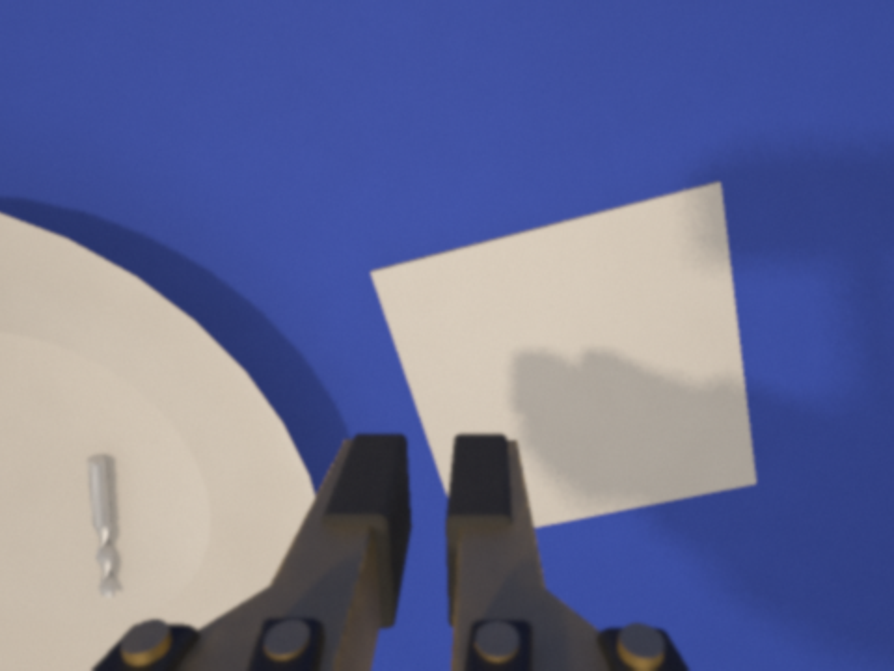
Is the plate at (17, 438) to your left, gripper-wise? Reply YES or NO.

YES

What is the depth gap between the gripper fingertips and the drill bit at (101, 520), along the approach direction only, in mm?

72 millimeters

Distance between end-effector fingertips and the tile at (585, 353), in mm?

87 millimeters

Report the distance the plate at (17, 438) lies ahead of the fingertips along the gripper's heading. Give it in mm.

78 millimeters

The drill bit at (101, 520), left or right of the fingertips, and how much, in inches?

left by 4.7 inches

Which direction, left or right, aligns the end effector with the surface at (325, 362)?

left

